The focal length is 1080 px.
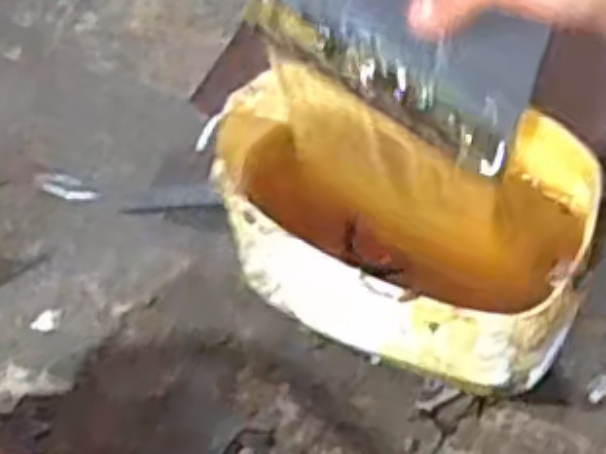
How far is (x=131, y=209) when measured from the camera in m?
0.70

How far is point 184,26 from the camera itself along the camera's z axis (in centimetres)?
76.0

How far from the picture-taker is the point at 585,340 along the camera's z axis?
2.042ft

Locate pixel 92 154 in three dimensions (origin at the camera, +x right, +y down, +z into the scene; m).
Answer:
(-0.133, -0.047, 0.722)

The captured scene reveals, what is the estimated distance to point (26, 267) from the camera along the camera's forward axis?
69.3cm

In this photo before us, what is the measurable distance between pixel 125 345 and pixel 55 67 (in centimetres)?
20.9

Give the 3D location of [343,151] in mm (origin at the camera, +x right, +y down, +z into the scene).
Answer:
(22, -40, 575)

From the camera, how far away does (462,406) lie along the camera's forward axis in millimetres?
612

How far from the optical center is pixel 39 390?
65.8cm

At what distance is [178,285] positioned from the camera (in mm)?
675

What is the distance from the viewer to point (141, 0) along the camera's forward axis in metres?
0.78

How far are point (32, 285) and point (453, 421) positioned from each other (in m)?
0.27

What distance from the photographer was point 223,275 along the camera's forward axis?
671 millimetres

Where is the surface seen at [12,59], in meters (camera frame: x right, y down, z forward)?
(-0.194, -0.114, 0.763)
